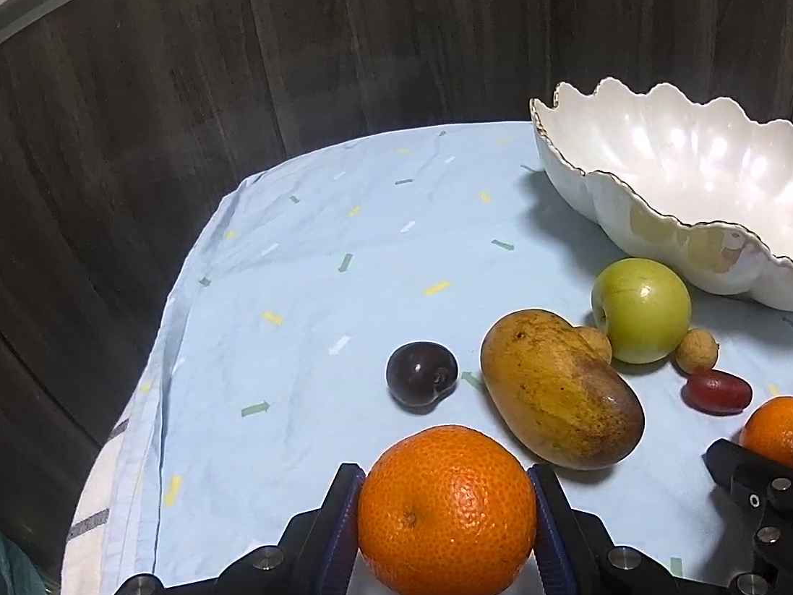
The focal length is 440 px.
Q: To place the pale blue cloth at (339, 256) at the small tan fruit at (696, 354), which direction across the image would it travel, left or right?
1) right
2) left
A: 1)
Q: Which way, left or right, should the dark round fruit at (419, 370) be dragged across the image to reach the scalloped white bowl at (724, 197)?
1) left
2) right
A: 2)
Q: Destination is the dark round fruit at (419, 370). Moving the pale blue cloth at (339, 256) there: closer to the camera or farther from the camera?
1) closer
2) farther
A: 1)
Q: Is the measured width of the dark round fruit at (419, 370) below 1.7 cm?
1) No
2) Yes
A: 1)
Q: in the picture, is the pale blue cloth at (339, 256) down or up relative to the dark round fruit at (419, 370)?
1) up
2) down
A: 1)
